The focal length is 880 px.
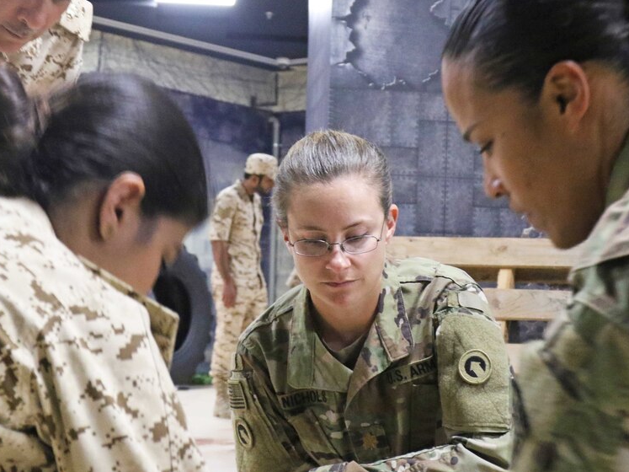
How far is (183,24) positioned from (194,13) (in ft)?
1.10

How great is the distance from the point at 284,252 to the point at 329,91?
210 inches

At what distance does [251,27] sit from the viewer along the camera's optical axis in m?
8.81

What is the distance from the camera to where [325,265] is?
1769 millimetres

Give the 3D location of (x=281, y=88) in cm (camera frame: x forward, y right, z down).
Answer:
(988, -36, -164)

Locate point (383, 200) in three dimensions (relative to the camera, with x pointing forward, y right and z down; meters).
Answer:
(1.89, 0.15, -0.08)

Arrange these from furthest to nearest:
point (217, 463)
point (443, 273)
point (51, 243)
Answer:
point (217, 463), point (443, 273), point (51, 243)

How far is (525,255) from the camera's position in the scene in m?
3.75

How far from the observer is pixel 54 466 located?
110 cm

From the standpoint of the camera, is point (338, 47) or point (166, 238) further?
point (338, 47)

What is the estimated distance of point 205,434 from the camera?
522 centimetres

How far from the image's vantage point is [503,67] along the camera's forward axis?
3.10 ft

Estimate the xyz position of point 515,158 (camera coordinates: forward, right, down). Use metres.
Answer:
(0.98, 0.22, -0.09)

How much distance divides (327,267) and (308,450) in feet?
1.37

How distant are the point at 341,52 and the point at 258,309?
2778 millimetres

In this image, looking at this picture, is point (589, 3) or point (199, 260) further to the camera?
point (199, 260)

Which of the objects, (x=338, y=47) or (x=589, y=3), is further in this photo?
(x=338, y=47)

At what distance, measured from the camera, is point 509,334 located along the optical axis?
3861 mm

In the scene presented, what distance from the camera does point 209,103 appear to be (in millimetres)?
9216

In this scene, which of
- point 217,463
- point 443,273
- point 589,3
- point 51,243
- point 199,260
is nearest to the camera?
point 589,3

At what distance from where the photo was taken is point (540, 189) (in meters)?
0.99

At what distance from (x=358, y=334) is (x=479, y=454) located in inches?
15.0

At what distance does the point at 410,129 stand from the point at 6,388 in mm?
3505
